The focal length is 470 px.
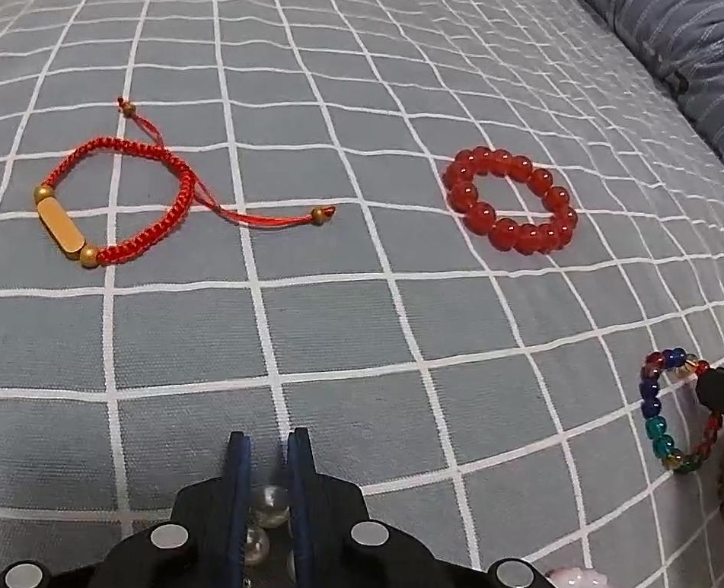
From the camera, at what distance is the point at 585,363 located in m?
0.184

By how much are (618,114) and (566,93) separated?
3.10 inches

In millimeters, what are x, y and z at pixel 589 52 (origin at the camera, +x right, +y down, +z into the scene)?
(321, -323, 517)

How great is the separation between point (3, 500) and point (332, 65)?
27.4 cm

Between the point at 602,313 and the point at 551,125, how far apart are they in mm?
170

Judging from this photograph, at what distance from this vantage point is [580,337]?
192mm

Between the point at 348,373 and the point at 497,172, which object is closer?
the point at 348,373

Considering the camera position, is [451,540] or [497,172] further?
[497,172]

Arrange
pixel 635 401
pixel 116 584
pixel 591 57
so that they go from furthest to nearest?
pixel 591 57 > pixel 635 401 > pixel 116 584

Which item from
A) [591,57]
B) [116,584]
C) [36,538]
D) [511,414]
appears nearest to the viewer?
[116,584]

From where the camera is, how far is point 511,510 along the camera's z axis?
13.8cm

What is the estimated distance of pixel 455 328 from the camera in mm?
170

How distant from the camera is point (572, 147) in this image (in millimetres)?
302

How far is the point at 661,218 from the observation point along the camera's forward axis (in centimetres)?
29.4

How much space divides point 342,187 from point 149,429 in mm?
125

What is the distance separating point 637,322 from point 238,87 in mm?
237

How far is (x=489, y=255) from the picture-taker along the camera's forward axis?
0.664 ft

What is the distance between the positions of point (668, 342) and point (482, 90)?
20.6cm

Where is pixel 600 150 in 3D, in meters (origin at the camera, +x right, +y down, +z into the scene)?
(0.190, -0.112, 0.321)

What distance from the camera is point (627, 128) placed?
38.9 centimetres

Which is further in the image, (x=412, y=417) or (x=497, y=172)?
(x=497, y=172)

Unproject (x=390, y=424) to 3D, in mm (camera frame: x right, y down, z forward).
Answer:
(9, 40, 141)

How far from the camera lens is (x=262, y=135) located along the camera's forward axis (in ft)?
0.661
